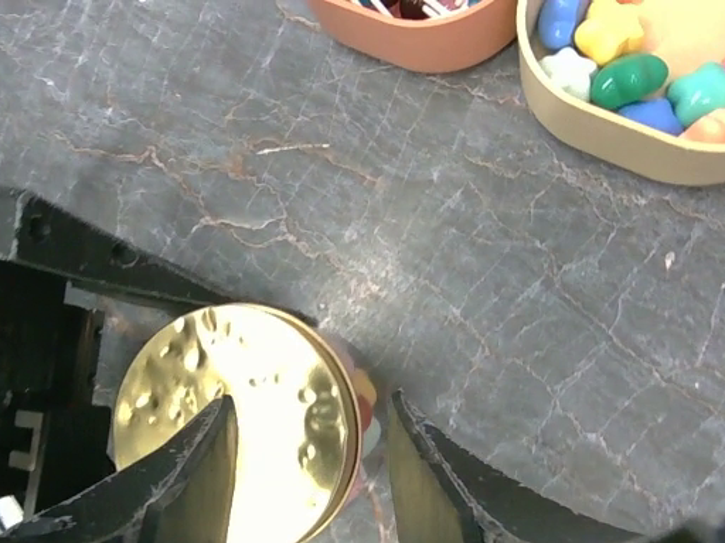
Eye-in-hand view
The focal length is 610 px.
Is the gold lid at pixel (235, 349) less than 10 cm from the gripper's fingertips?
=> yes
